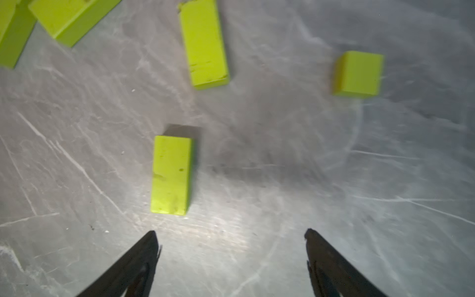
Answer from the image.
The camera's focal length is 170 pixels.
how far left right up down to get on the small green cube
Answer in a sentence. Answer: The lateral and vertical move bringing the gripper in line with the small green cube is 10.0cm right and 7.6cm up.
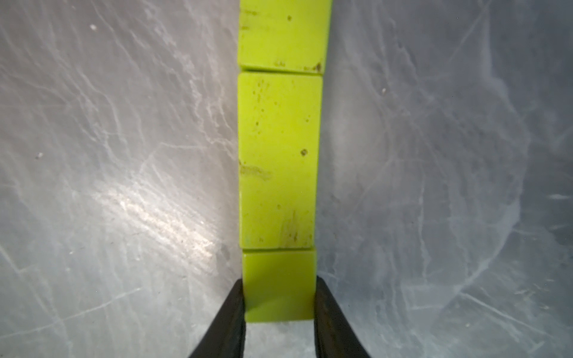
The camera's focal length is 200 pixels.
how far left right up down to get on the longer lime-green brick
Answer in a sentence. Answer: The lateral and vertical move bringing the gripper in line with the longer lime-green brick is 0.1cm left and 6.0cm up.
